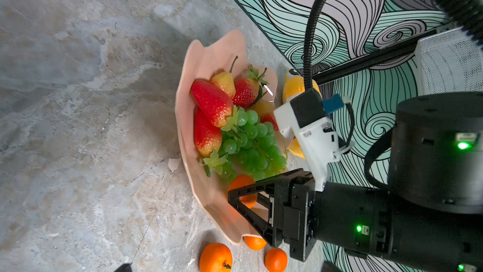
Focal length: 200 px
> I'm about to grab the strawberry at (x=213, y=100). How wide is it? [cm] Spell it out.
three centimetres
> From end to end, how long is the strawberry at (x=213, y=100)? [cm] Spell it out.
five centimetres
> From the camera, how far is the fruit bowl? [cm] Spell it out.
twenty-four centimetres
